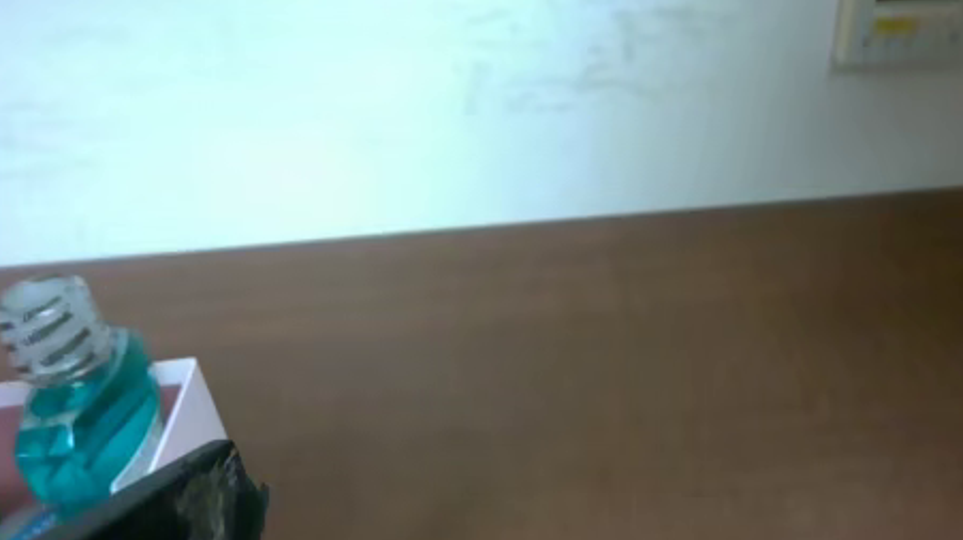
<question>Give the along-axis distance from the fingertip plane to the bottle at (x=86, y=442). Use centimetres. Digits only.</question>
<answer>13.8</answer>
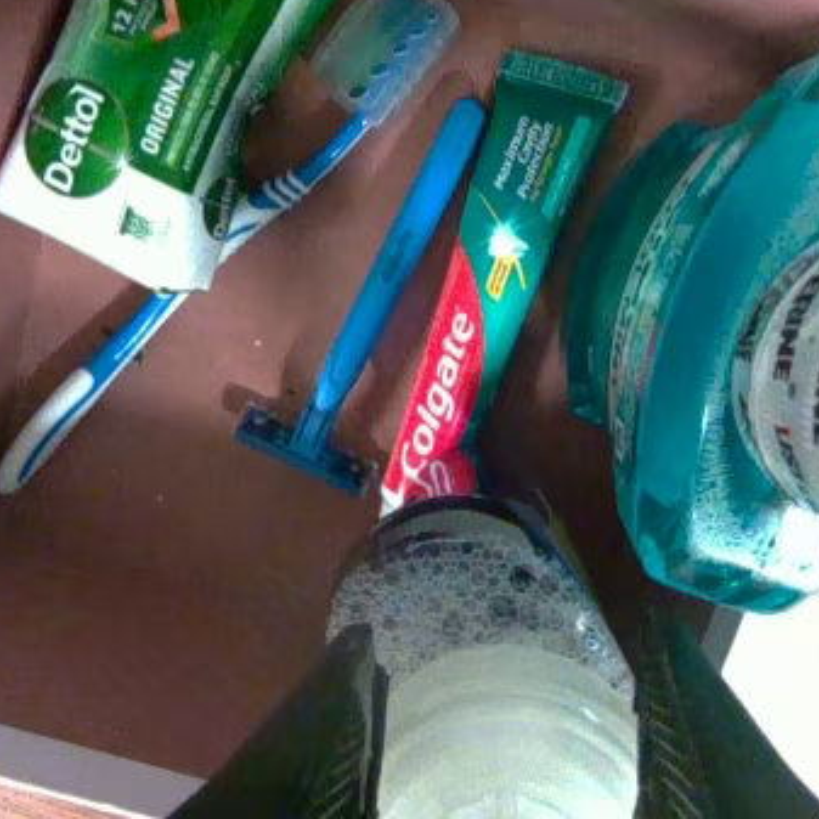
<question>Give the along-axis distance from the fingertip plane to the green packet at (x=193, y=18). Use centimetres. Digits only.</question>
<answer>12.7</answer>
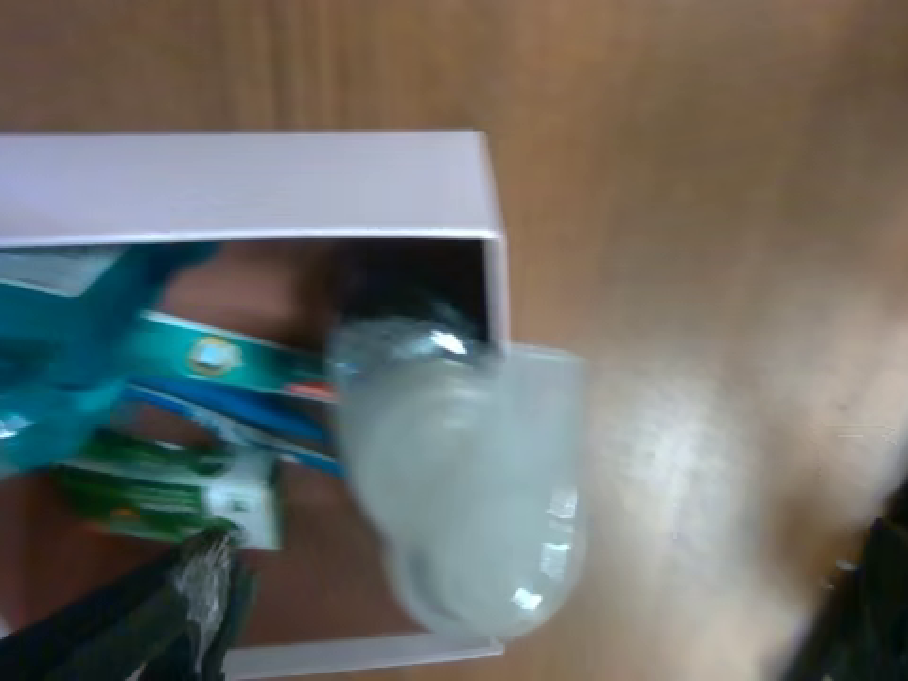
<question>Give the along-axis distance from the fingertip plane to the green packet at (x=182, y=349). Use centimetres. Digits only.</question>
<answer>15.0</answer>
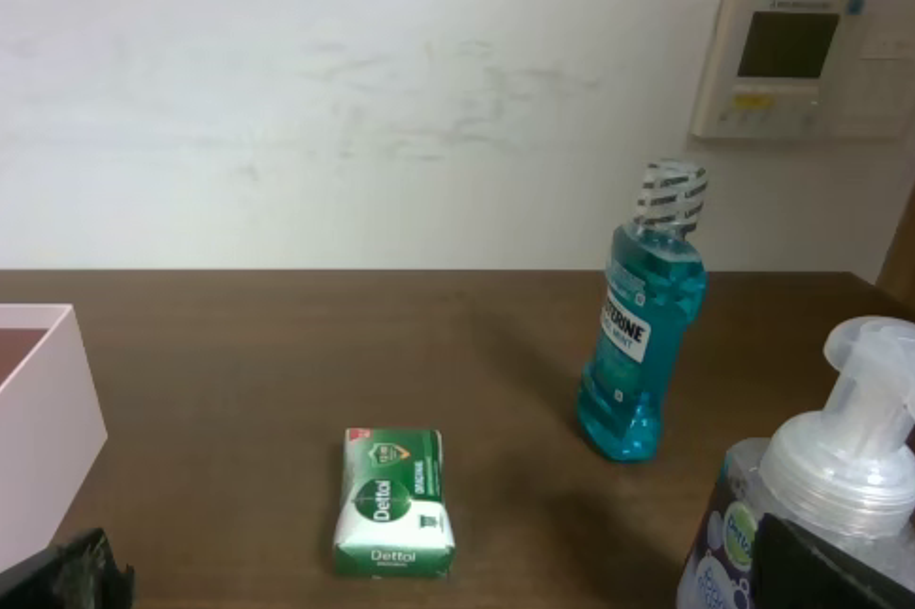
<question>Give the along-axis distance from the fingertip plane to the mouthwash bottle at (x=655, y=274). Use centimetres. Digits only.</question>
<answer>24.1</answer>
